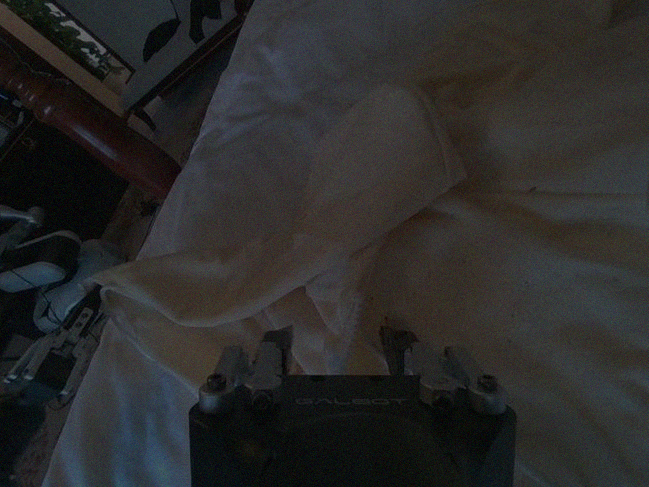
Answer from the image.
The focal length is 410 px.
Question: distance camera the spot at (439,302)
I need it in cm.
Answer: Roughly 23.7cm.

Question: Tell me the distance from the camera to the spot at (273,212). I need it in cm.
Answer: Roughly 44.7cm.

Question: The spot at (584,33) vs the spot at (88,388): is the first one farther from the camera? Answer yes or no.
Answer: No.

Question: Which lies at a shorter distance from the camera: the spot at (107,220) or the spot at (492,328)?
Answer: The spot at (492,328).

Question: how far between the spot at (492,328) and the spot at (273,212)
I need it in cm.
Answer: Roughly 29.2cm.

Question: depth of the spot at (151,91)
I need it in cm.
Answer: Roughly 347.0cm.

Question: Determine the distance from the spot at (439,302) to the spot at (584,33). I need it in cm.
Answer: Roughly 20.4cm.

